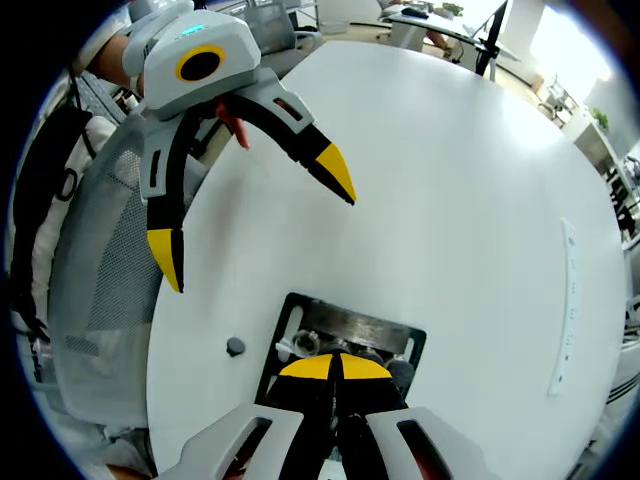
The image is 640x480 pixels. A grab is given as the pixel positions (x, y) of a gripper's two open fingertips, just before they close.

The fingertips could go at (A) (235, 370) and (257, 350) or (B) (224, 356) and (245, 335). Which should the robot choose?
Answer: B

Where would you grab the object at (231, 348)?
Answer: [[229, 327], [242, 365]]

